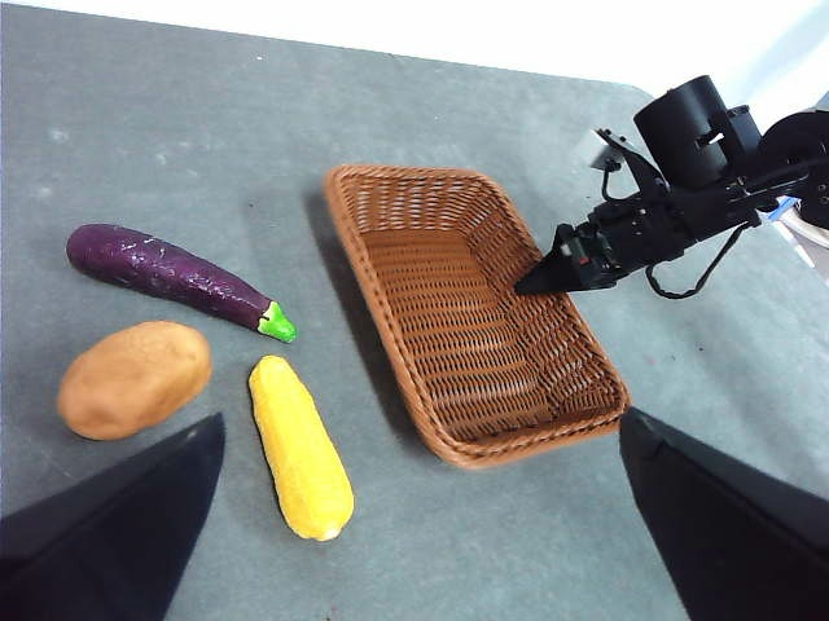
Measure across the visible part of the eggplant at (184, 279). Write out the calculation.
Physical span ≈ 3.5 cm
Edge pixels: (177, 300), (193, 255)
Span in pixels = √((193 - 177)² + (300 - 255)²) = 48 px
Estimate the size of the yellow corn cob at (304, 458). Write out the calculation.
Physical span ≈ 13.1 cm
Edge pixels: (275, 356), (328, 539)
Span in pixels = √((328 - 275)² + (539 - 356)²) = 191 px
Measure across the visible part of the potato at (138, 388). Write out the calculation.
Physical span ≈ 5.9 cm
Edge pixels: (114, 334), (153, 423)
Span in pixels = √((153 - 114)² + (423 - 334)²) = 97 px
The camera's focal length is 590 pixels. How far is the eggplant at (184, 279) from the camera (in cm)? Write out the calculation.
Distance = focal length × physical span / span in pixels = 590 × 3.5 / 48 = 43.0 cm
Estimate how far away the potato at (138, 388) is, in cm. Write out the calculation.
Distance = focal length × physical span / span in pixels = 590 × 5.9 / 97 = 35.9 cm
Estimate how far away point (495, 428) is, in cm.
47.0
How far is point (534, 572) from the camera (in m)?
0.423
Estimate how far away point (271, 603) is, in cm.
34.9
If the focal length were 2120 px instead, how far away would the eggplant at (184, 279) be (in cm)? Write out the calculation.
Distance = focal length × physical span / span in pixels = 2120 × 3.5 / 48 = 154.6 cm
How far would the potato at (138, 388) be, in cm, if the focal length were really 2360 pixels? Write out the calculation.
Distance = focal length × physical span / span in pixels = 2360 × 5.9 / 97 = 143.5 cm
